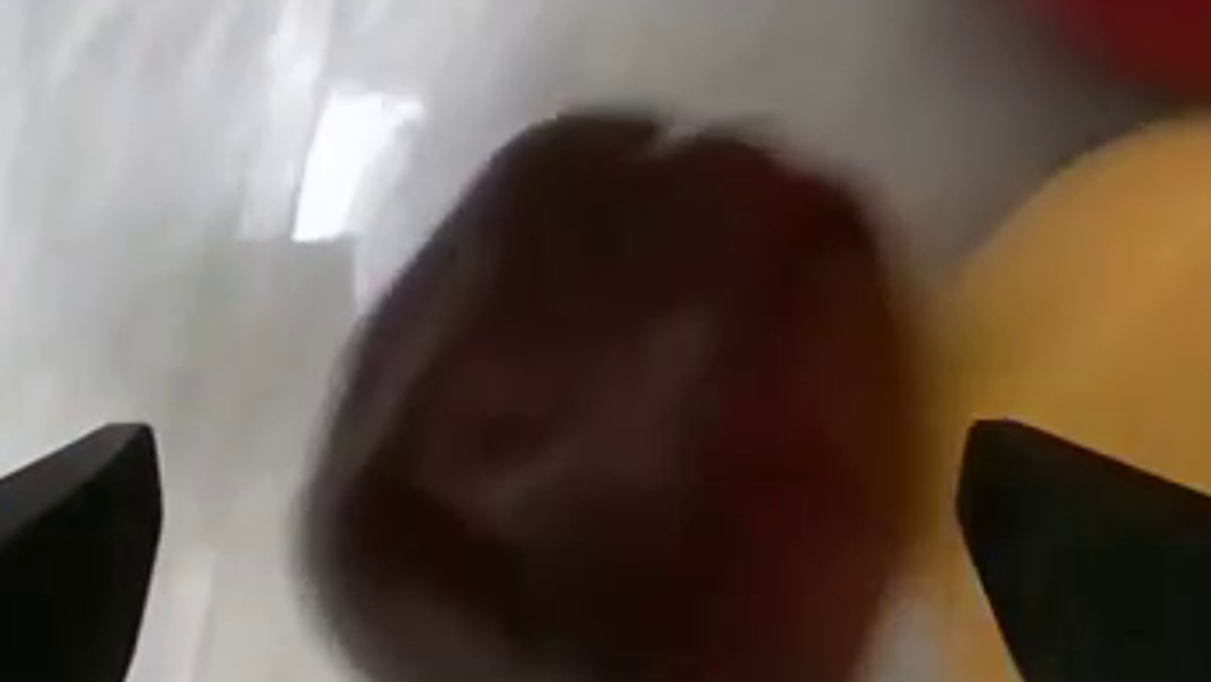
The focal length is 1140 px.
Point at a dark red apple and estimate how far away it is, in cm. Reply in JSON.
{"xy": [610, 498], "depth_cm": 10.3}
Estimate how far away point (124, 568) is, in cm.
9.8
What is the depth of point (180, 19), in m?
0.16
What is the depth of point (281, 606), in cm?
16.9
